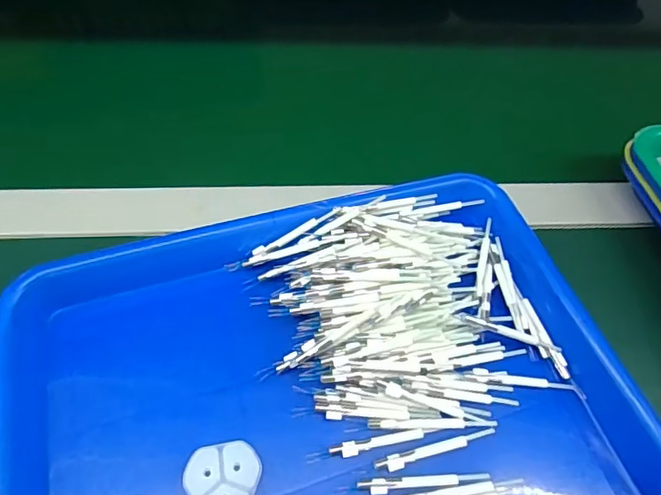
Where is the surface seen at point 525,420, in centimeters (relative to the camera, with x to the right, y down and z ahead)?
(10.9, 9.6, 30.2)

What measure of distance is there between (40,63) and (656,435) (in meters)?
0.80

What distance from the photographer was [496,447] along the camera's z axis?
0.29 m

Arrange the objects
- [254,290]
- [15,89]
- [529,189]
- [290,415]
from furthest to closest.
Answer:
1. [15,89]
2. [529,189]
3. [254,290]
4. [290,415]

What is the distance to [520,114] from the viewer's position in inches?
30.11

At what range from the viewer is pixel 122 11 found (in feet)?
2.23

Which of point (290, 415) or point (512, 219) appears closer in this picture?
point (290, 415)

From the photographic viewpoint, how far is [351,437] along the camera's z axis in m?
0.28

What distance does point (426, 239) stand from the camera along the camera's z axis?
0.33 meters

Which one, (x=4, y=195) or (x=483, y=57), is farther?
(x=483, y=57)

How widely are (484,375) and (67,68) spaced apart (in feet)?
2.35

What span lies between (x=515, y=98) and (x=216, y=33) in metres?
0.46

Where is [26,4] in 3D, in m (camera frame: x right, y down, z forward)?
(-0.400, -0.320, 0.617)

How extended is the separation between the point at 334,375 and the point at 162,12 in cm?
63.1

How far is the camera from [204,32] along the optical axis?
0.73 m

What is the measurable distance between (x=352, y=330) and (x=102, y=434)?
0.478 feet

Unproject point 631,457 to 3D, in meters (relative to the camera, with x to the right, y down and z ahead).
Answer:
(0.162, 0.112, 0.296)

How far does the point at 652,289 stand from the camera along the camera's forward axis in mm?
380

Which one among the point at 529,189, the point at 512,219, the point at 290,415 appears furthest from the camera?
the point at 529,189

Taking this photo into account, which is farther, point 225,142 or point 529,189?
point 225,142

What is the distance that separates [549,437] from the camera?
30.0 centimetres

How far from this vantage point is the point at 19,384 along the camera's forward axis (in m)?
0.26

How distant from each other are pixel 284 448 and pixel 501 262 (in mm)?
182
